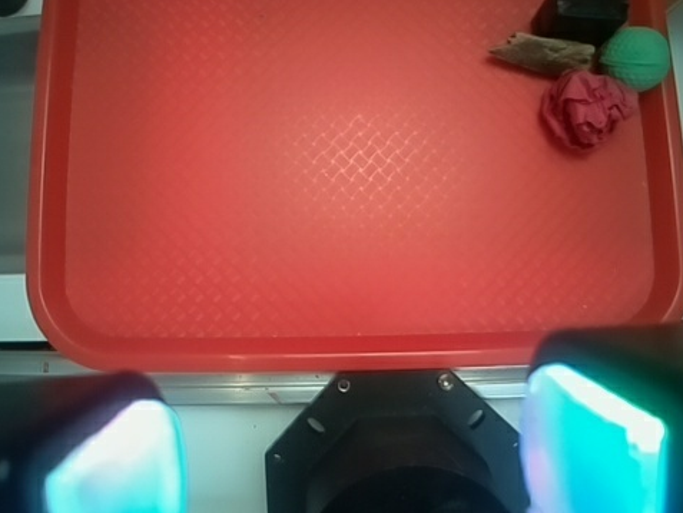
I'd like the distance from the camera to the brown scrap @ (541, 53).
(1) 150 mm
(2) 541 mm
(3) 285 mm
(4) 79 mm
3
Which lies at a shorter distance from the camera: the point at (22, 258) or the teal ball @ (635, 56)?
(1) the point at (22, 258)
(2) the teal ball @ (635, 56)
2
How far back from the lens is the point at (425, 99)?
(1) 608 mm
(2) 152 mm
(3) 304 mm
3
